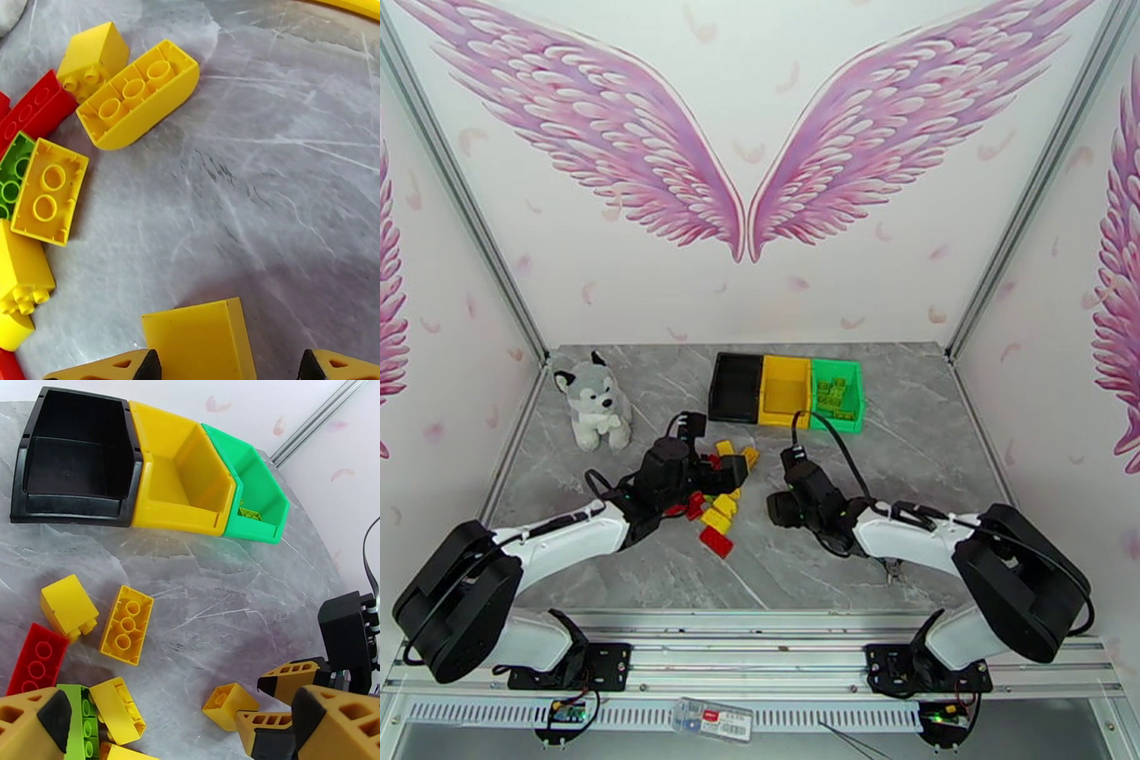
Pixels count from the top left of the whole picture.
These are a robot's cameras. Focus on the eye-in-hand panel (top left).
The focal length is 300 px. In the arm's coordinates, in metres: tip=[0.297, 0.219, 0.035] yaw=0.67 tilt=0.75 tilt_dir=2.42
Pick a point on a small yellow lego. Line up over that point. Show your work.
Small yellow lego: at (202, 357)
Where the gripper would land: (234, 364)
Error right in the image ≈ -0.010 m
Error up in the image ≈ 0.002 m
Image right, in the arm's axes = (cos(yaw), sin(yaw)) = (cos(0.67), sin(0.67)) = (0.784, 0.621)
Image up, in the arm's axes = (-sin(yaw), cos(yaw)) = (-0.621, 0.784)
Move = error right * image right + error up * image up = -0.010 * (0.784, 0.621) + 0.002 * (-0.621, 0.784) = (-0.009, -0.005) m
Target = tip + move = (0.297, 0.219) + (-0.009, -0.005) = (0.288, 0.214) m
Length of the move = sqrt((-0.009)^2 + (-0.005)^2) = 0.010 m
Lined up to begin with (within 0.02 m)? 0.010 < 0.02, so yes
